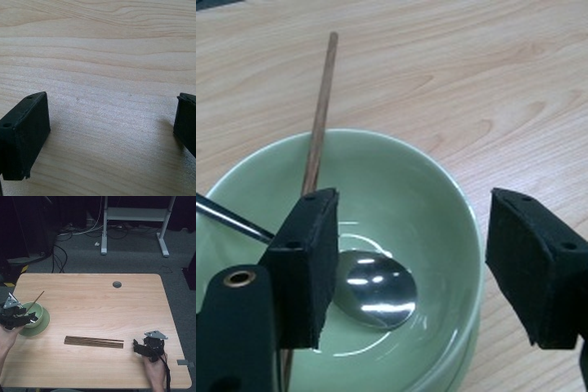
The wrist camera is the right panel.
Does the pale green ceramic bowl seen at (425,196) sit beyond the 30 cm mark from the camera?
no

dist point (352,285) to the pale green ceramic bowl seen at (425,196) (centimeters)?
5.5 cm

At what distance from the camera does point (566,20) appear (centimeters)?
34.4 cm

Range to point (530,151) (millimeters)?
259 mm

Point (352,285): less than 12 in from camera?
yes

